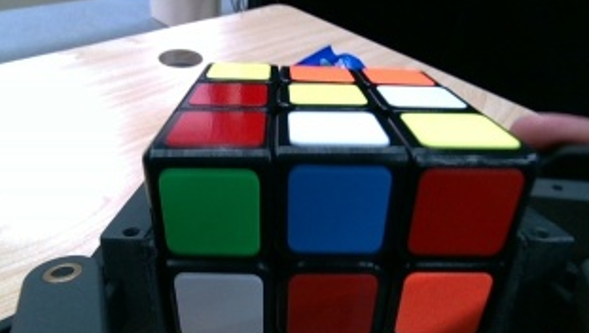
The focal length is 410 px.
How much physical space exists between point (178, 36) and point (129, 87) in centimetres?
14.0

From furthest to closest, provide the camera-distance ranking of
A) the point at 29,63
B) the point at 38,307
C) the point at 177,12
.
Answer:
the point at 177,12 > the point at 29,63 > the point at 38,307

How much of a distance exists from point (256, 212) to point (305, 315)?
0.024 m

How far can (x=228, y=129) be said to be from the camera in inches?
2.74

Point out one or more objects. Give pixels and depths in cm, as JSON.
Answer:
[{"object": "cube", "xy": [338, 207], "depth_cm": 6.5}]

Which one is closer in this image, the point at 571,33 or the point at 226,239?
the point at 226,239

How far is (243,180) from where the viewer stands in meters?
0.063

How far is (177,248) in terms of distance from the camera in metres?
0.070

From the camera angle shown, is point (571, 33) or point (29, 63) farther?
point (571, 33)

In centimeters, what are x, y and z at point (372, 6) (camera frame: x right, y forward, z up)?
(22.0, 121.5, 45.8)

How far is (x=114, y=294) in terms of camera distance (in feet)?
0.231

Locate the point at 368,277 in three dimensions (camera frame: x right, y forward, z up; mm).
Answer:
(13, 72, -19)

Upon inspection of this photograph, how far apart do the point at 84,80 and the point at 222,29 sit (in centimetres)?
21.2

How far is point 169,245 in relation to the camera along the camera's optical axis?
70 millimetres

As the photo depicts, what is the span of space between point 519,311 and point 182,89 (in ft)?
1.264

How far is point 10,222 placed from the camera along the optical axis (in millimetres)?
251

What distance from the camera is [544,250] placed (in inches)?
2.80

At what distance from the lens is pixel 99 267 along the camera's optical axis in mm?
71
